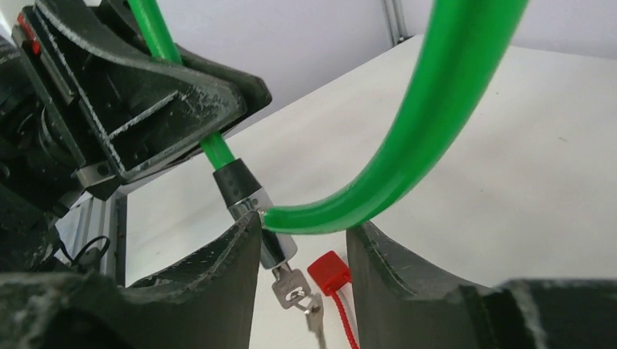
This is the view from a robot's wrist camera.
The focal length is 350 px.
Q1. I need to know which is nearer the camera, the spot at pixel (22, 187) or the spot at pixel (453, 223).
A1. spot at pixel (22, 187)

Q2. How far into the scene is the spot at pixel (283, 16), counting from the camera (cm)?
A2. 71.0

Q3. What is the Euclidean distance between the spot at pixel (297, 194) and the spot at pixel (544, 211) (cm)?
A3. 27.7

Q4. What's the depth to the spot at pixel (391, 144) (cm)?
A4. 7.1

